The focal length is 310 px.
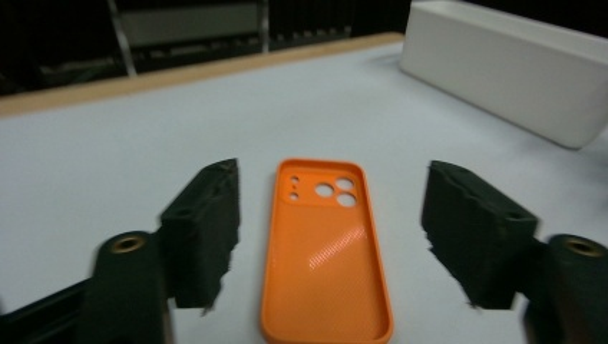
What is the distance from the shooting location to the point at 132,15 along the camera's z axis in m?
1.440

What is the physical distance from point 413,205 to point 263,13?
1.787 metres

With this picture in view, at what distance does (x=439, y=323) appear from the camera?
0.187 metres

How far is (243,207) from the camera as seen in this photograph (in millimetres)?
247

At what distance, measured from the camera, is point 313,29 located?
240.7cm

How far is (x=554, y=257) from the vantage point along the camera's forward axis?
61 millimetres

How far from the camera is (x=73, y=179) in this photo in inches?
10.05

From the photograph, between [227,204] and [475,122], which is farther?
[475,122]

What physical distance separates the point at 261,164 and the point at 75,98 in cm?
28.3

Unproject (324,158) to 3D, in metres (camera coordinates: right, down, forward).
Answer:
(0.020, -0.014, 0.303)

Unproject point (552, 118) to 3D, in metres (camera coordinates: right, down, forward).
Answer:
(0.279, -0.061, 0.346)

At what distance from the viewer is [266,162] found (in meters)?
0.292

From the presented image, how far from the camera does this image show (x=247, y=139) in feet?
1.042

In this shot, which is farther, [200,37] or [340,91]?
[200,37]

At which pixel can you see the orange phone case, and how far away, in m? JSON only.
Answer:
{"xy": [326, 248], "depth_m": 0.220}

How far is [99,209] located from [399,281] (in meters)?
0.223

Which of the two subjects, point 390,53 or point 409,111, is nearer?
point 409,111

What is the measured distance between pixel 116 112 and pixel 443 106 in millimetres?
394
